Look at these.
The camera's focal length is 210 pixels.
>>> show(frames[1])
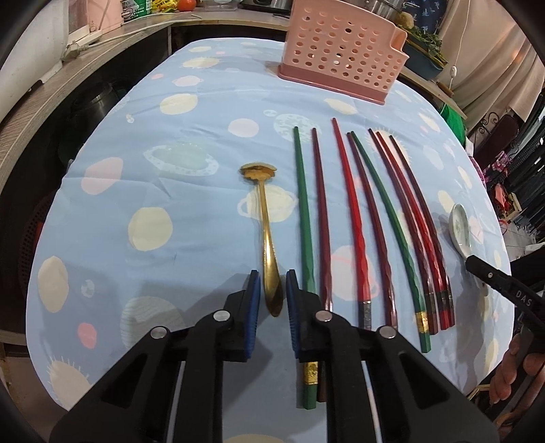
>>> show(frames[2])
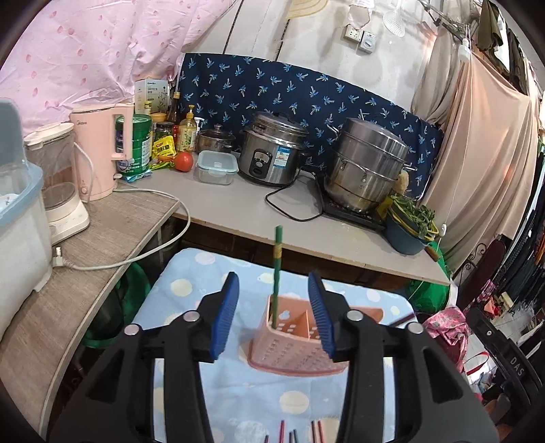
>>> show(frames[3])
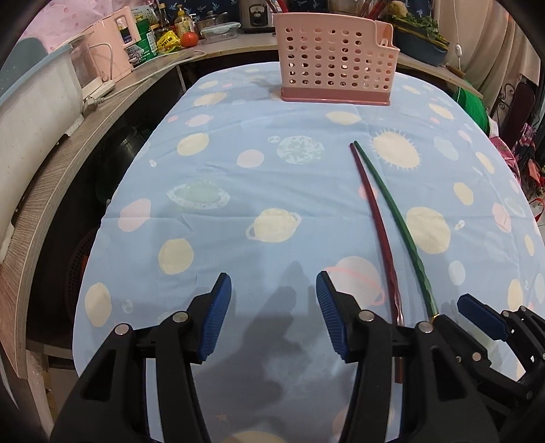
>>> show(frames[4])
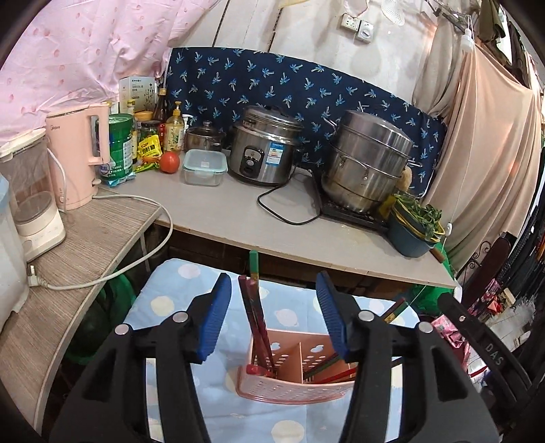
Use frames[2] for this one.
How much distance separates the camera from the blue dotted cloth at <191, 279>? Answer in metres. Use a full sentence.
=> The blue dotted cloth at <191, 279> sits 0.412 m from the camera.
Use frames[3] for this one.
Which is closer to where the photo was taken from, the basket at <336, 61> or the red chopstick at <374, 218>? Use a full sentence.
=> Of the two, the basket at <336, 61> and the red chopstick at <374, 218>, the one nearest the camera is the red chopstick.
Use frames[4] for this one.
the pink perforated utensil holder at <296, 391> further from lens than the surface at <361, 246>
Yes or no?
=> no
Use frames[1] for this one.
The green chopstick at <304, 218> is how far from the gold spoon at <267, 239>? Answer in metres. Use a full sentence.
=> The actual distance between the gold spoon at <267, 239> and the green chopstick at <304, 218> is close to 0.032 m.
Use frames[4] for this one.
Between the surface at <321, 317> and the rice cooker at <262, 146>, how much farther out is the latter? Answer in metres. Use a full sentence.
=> The extra depth of the rice cooker at <262, 146> over the surface at <321, 317> is 0.254 m.
